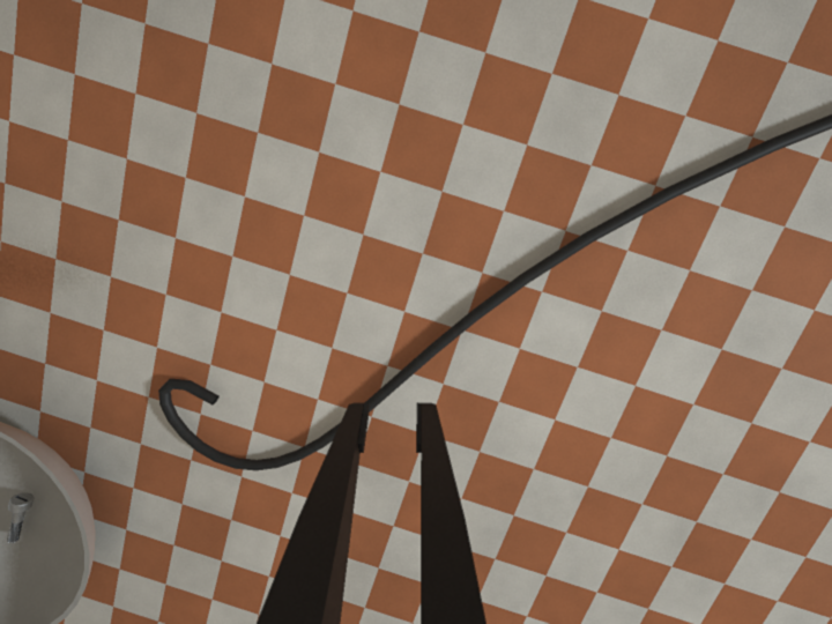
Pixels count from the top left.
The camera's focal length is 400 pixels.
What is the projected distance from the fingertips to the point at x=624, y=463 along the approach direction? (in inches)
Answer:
1.9
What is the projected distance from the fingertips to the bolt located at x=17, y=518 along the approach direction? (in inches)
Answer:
1.5
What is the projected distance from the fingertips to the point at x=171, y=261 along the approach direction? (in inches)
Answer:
4.2
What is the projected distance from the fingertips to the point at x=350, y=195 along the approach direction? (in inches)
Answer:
4.5
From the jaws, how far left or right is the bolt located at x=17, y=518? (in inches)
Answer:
left by 9.7
